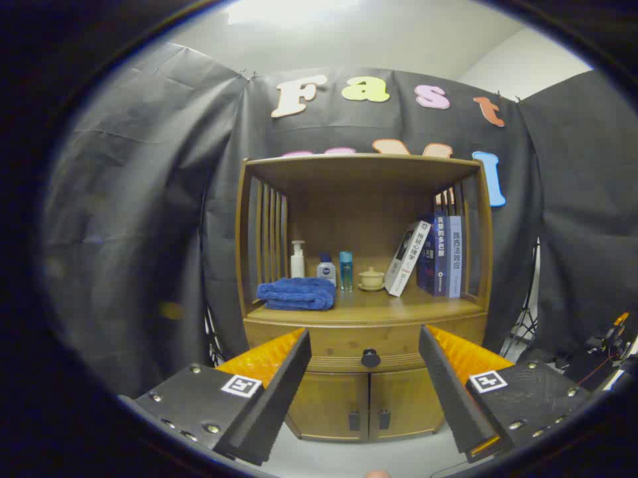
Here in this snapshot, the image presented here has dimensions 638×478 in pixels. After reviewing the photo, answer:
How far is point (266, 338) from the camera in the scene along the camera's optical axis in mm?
414

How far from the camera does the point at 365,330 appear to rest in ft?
1.262

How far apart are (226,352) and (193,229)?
63.0 centimetres

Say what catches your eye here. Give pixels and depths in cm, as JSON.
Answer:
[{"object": "tripod leg", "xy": [524, 325], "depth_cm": 76.3}, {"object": "folded blue towel", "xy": [296, 294], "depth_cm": 47.4}, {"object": "wooden cabinet", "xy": [364, 312], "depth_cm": 45.7}, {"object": "round dark knob", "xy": [370, 358], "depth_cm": 36.0}, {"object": "small lidded cup", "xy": [371, 278], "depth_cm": 63.1}]

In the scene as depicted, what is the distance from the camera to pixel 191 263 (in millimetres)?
763

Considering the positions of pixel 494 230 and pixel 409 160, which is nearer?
pixel 409 160

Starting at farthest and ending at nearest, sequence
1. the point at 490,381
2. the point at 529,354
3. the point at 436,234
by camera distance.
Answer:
the point at 529,354
the point at 436,234
the point at 490,381

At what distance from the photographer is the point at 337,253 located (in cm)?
76.4

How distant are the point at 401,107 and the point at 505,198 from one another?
0.703 metres

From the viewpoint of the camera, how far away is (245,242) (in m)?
0.467

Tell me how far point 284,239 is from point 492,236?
0.627m

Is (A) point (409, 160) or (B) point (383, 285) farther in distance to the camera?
(B) point (383, 285)

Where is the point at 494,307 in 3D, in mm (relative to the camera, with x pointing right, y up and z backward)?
(804, -371, -729)

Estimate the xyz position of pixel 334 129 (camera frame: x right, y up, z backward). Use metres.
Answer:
(0.041, 0.548, -0.835)

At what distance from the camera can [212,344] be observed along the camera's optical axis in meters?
0.818

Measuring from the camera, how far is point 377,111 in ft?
2.682

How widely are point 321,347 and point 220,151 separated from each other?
96.2 cm

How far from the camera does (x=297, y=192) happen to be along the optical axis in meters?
0.738
